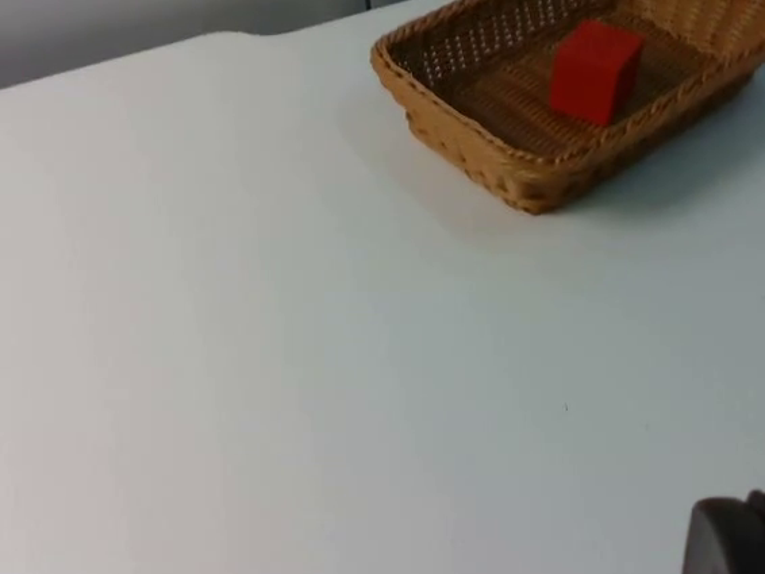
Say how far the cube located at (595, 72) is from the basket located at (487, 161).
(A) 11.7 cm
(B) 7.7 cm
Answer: (A)
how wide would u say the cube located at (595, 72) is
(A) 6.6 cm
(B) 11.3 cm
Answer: (A)
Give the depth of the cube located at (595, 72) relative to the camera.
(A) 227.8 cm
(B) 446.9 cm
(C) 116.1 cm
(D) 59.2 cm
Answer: (D)
